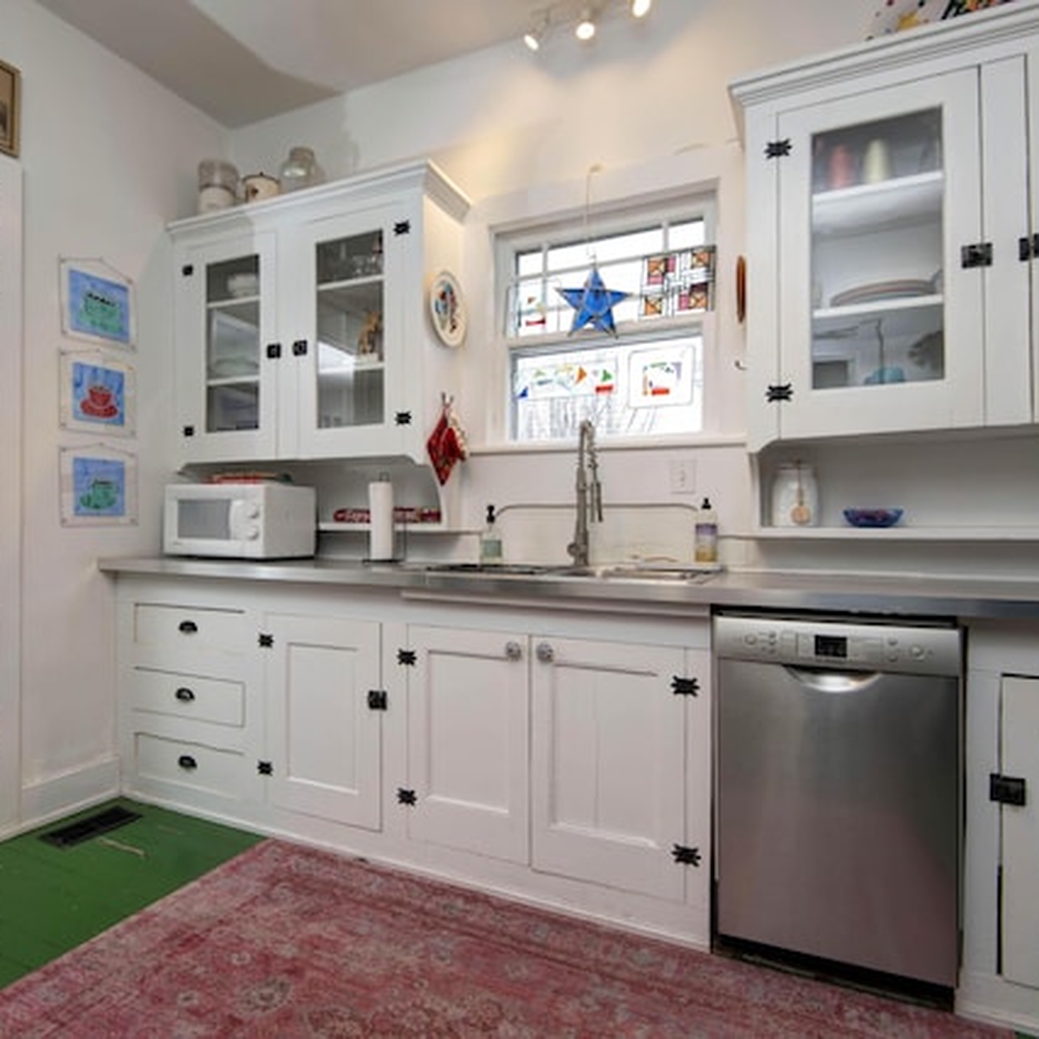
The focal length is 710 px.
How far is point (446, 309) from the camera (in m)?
2.586
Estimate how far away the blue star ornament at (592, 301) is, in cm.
253.2
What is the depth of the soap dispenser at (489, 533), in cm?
260.0
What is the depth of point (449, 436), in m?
2.547
